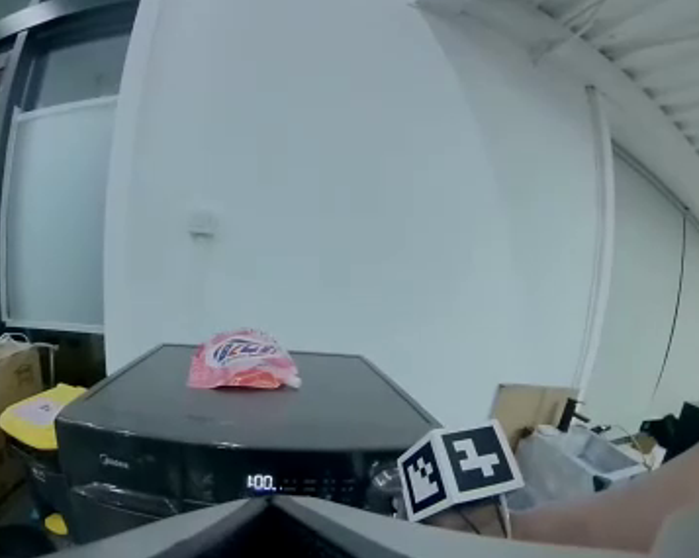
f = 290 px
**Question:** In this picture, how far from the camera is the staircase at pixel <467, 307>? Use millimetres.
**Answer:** I can't tell, because I don't see any staircase.

